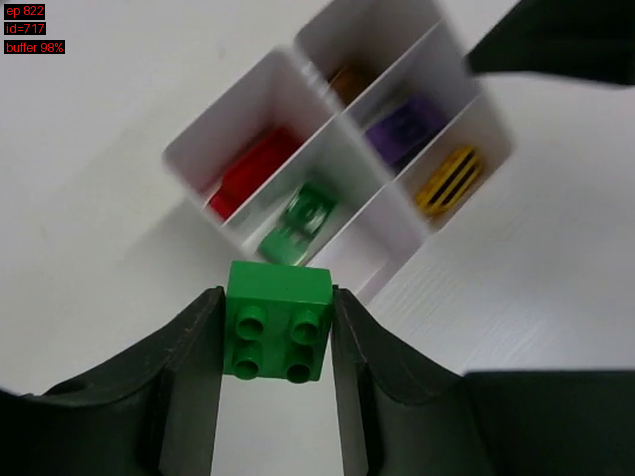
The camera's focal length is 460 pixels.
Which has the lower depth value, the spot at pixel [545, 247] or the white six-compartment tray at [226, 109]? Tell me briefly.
Should be the white six-compartment tray at [226, 109].
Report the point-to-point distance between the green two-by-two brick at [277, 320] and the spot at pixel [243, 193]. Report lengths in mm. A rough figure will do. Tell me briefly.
That's roughly 219 millimeters.
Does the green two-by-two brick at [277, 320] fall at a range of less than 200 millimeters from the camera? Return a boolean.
true
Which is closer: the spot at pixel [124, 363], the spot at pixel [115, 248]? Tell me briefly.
Should be the spot at pixel [124, 363].
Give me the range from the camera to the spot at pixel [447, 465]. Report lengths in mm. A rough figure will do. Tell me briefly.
That's 45 millimeters.
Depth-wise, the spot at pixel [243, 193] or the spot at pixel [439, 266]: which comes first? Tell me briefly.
That would be the spot at pixel [243, 193].
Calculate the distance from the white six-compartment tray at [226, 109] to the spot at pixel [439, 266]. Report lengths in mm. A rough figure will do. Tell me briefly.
I'd say 217 millimeters.
